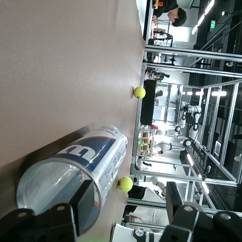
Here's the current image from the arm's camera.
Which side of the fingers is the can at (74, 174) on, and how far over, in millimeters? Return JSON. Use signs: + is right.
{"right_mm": -78}

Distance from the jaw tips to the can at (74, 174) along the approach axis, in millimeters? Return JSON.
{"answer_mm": 90}

